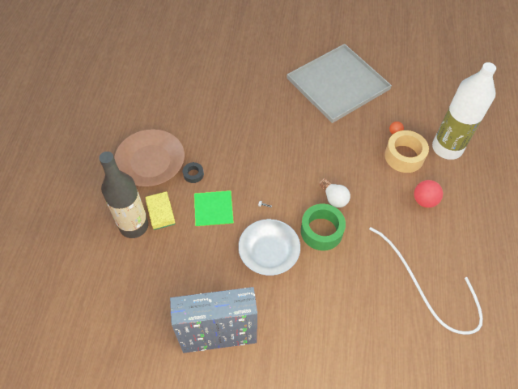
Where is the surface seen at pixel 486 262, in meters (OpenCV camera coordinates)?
(0.567, 0.169, 1.323)

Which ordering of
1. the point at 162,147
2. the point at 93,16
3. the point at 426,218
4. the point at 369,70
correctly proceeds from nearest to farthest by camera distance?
the point at 426,218 → the point at 162,147 → the point at 369,70 → the point at 93,16

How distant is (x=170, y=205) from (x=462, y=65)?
102.6cm

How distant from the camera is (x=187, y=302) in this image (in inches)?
41.22

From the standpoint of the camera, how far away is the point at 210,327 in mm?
1066

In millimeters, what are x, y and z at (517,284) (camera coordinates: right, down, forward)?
(631, 220, 1292)

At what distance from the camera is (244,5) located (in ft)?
5.963

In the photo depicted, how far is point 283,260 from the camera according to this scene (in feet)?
4.310

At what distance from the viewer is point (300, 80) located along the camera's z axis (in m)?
1.633

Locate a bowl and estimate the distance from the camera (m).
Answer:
[269, 247], 1.333 m

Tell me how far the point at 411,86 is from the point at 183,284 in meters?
0.922

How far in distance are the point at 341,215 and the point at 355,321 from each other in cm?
26.0

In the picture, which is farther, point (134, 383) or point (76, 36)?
point (76, 36)

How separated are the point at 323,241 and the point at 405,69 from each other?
2.297ft

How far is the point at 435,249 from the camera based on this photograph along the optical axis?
1.340 meters

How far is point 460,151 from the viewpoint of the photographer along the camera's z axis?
57.36 inches

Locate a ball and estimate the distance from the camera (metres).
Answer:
[428, 194], 1.349 metres

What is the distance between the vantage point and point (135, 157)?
58.03 inches
